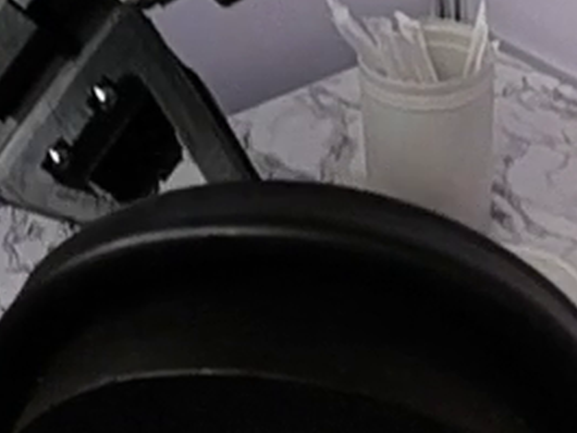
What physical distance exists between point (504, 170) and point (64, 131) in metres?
0.536

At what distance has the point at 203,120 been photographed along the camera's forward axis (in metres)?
0.206

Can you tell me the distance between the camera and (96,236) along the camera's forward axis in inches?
3.10

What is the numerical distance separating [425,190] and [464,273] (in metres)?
0.504

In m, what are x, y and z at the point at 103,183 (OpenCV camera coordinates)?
(-0.054, -0.009, 0.214)

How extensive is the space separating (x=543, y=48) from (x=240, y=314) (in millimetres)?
852

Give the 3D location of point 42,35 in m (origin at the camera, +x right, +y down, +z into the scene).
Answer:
(-0.068, -0.049, 0.196)

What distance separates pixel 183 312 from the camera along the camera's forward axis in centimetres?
7.2

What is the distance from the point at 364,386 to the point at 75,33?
0.168 m

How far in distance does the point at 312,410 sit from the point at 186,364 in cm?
1.2

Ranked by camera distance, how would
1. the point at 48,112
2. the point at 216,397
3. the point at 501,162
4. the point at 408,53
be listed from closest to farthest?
the point at 216,397 < the point at 48,112 < the point at 408,53 < the point at 501,162

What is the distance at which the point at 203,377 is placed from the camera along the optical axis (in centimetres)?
6.6

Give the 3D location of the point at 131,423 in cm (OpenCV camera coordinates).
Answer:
(-1.5, 2.0, 7.0)

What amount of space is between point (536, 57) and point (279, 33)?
304 millimetres

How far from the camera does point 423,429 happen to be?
0.215 feet

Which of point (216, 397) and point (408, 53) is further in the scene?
point (408, 53)

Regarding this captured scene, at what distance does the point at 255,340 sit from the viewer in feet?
0.222

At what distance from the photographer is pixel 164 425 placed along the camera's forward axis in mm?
70

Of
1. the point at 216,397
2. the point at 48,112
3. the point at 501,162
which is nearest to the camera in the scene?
the point at 216,397

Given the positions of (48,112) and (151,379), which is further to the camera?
(48,112)

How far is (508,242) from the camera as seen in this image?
1.958 feet

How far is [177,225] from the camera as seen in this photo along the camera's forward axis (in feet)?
0.242

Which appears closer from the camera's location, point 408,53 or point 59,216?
point 59,216
